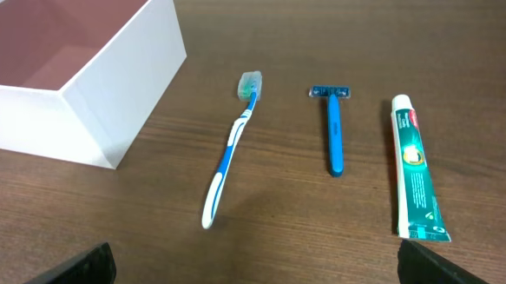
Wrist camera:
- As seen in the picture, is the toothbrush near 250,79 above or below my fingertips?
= above
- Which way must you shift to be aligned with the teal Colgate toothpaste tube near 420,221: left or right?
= right
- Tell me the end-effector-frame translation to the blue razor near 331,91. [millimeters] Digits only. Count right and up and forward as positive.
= (89, 7, 238)
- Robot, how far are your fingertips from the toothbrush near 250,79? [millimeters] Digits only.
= 260
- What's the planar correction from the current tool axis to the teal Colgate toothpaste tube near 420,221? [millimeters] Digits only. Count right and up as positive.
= (127, -59)
